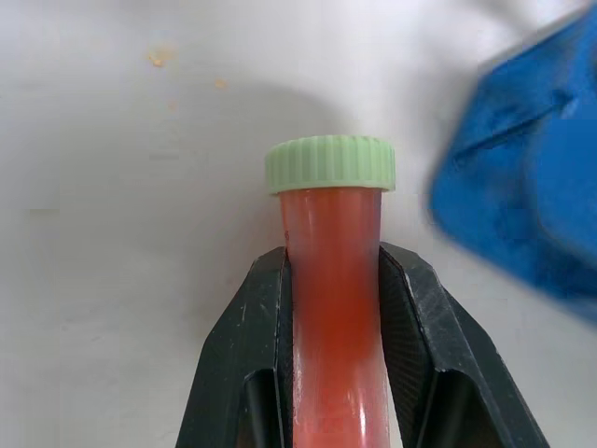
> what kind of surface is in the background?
a smooth, whitish-grey surface
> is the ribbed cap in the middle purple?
no, it's light green
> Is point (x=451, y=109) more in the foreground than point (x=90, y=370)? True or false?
false
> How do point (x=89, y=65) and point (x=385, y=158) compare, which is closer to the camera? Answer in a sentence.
Point (x=385, y=158) is the nearer one.
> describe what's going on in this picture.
a black gripper is around a shiny red tube with a ribbed light green cap. a blurry blue object sits off to the right, and there are a few small orange-brown specks on the pale surface behind.
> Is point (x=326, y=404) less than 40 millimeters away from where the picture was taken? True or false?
false
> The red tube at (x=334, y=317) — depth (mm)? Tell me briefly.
85 millimeters or so.
